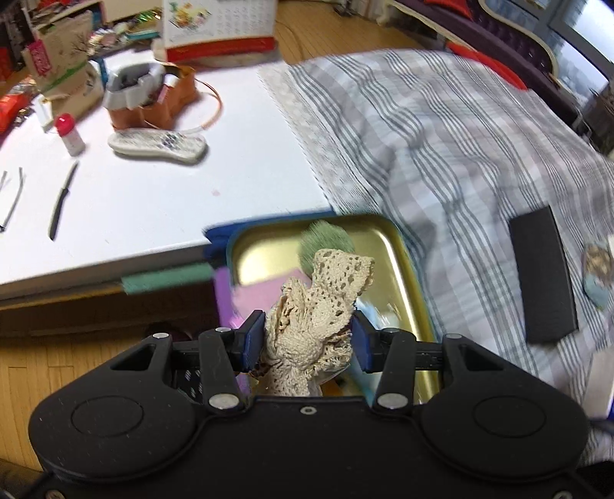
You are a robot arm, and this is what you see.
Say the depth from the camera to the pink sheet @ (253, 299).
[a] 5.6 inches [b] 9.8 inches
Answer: b
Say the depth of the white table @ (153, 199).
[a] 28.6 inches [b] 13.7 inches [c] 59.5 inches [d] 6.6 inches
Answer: b
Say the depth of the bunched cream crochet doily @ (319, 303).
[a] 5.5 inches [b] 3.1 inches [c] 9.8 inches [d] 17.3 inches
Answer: a
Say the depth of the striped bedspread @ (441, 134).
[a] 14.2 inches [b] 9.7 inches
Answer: a
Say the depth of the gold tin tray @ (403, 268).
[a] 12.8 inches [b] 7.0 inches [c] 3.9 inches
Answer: a
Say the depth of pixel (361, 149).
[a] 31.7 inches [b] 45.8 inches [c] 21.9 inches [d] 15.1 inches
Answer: d
